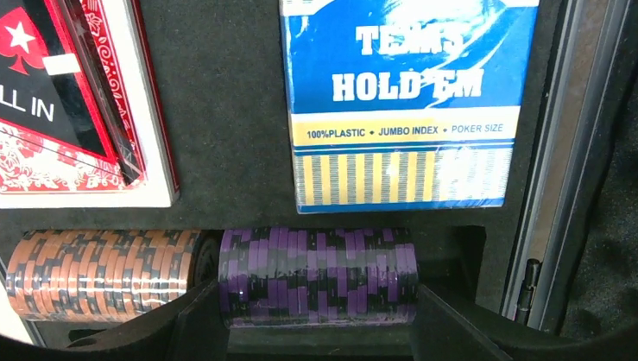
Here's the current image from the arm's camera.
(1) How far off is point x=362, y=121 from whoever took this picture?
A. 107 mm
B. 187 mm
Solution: A
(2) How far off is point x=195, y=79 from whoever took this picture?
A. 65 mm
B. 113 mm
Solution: B
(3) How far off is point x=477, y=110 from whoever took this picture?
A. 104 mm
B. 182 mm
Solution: A
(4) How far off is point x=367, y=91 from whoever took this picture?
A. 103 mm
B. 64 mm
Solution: A
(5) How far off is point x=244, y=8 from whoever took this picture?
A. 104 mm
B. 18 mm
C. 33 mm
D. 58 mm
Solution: A
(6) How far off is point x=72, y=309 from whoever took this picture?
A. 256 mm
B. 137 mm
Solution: B
